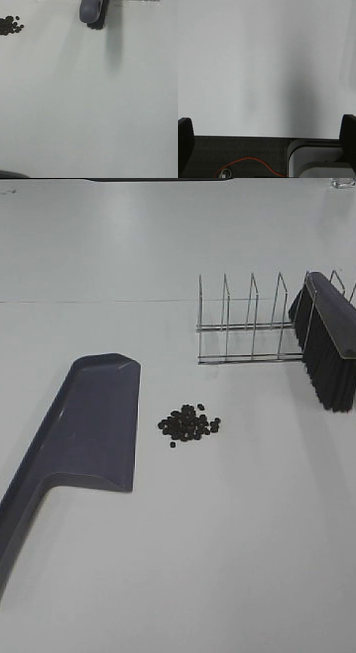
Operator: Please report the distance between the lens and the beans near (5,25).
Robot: In this image, the depth of the beans near (5,25) is roughly 508 millimetres.
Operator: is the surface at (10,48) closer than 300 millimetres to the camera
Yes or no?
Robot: no
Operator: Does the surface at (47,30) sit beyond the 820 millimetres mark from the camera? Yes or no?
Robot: no
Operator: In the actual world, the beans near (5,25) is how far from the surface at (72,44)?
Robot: The Euclidean distance from the beans near (5,25) to the surface at (72,44) measures 150 millimetres.
